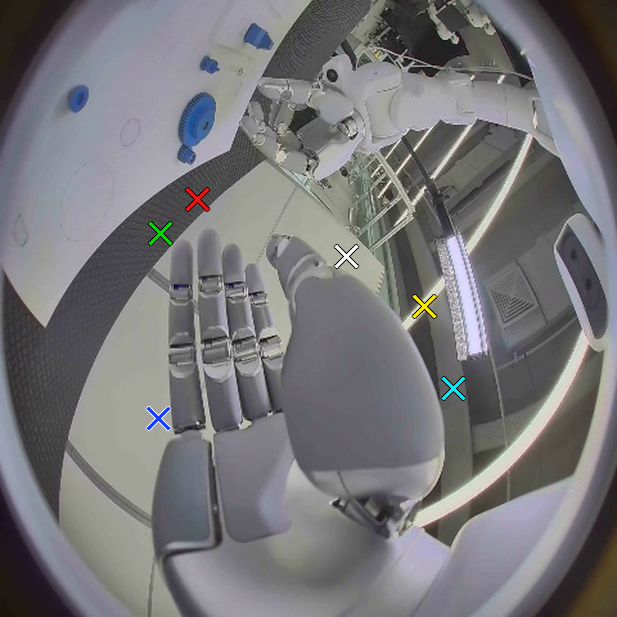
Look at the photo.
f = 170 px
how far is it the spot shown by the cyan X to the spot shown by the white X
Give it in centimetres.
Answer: ~184.3 centimeters
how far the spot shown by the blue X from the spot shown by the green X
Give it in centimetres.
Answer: ~96.0 centimeters
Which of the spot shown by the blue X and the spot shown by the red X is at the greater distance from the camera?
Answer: The spot shown by the blue X
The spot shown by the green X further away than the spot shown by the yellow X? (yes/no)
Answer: No
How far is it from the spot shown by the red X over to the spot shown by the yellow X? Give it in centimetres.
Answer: ~179.5 centimeters
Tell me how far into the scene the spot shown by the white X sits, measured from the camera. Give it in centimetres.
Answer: ~159.2 centimeters
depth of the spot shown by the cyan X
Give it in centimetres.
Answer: ~157.0 centimeters
